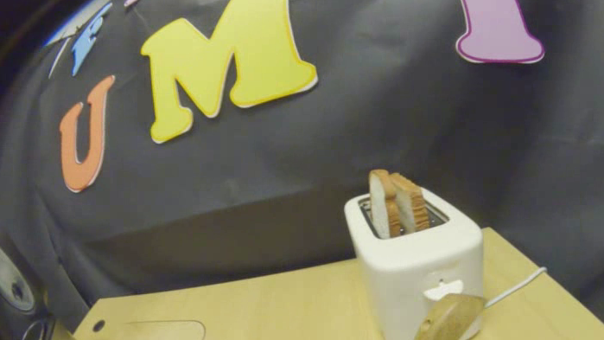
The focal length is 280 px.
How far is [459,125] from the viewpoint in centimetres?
38.9

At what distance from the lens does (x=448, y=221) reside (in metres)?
0.26

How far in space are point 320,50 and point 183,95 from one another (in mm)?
259

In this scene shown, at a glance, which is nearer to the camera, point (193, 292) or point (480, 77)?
point (480, 77)

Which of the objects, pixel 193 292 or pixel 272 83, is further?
pixel 193 292

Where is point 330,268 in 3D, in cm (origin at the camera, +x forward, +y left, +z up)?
(49.9, -5.0, -20.6)

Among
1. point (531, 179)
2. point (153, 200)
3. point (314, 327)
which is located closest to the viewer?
point (314, 327)

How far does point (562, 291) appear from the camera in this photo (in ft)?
0.72

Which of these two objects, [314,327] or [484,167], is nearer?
[314,327]

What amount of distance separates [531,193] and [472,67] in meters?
0.27

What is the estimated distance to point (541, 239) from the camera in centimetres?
37.3

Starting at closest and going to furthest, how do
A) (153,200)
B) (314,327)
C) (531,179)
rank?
1. (314,327)
2. (531,179)
3. (153,200)

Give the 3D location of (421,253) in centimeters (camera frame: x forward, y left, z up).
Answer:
(20.7, -9.7, -7.5)

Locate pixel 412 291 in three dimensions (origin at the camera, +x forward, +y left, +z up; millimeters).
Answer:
(206, -92, -115)

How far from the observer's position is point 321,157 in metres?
0.44

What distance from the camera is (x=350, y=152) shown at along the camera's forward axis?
431 millimetres

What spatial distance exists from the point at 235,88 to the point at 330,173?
233 mm

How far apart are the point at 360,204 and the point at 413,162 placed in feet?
0.38

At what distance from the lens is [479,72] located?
355mm

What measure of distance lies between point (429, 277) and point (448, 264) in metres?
0.02

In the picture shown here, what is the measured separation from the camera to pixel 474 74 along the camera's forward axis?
0.36m

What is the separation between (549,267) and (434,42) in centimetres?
49.6

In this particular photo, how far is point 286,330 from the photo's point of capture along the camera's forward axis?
0.35 meters
